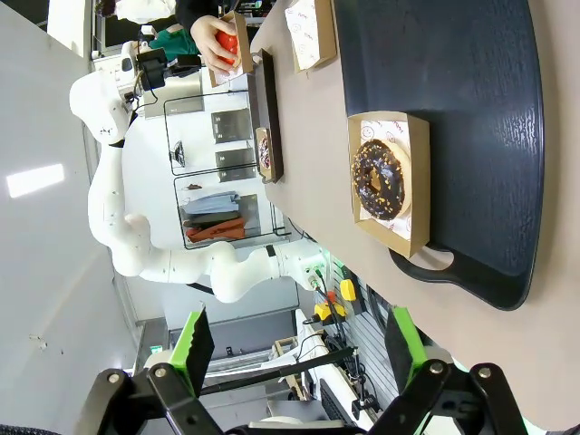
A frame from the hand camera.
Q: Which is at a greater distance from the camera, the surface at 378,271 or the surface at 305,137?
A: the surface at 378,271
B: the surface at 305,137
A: B: the surface at 305,137
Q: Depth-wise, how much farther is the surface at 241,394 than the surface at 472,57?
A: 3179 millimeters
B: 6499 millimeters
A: A: 3179 millimeters
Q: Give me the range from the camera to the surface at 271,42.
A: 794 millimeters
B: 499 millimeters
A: A: 794 millimeters
